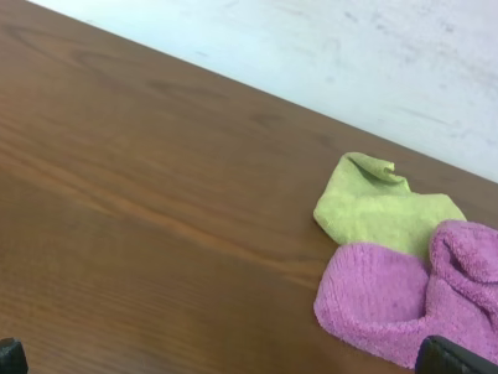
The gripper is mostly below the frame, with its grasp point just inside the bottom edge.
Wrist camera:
The distance separating the green cloth at (372, 211) from the fingertips is 32.8 cm.
In the left-right direction, the purple cloth at (496, 301) is displaced from the claw by 22.2 cm right.
Along the gripper's pointing direction, the purple cloth at (496, 301) lies ahead of the fingertips by 19.2 cm.
